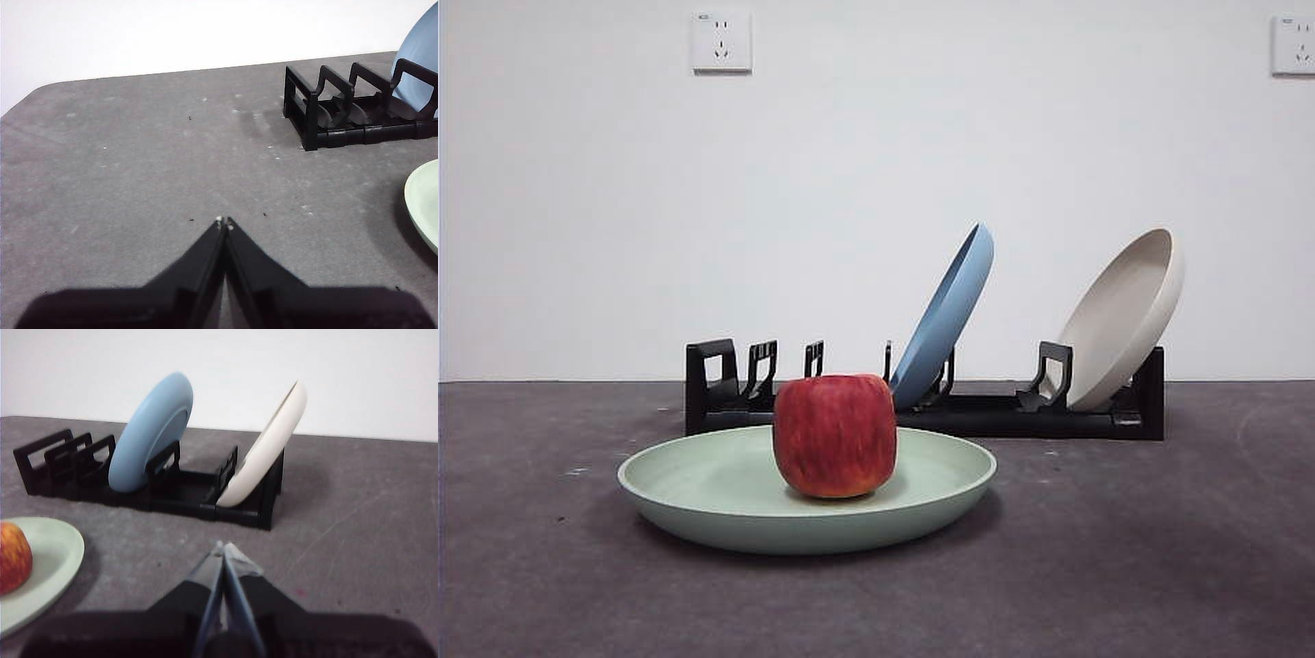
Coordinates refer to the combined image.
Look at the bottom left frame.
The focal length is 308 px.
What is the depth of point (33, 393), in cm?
89.1
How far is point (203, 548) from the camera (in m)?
0.39
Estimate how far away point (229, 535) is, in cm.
40.8
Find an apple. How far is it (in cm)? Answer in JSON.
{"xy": [13, 558], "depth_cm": 30.2}
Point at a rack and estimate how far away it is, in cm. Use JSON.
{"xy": [172, 489], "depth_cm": 50.9}
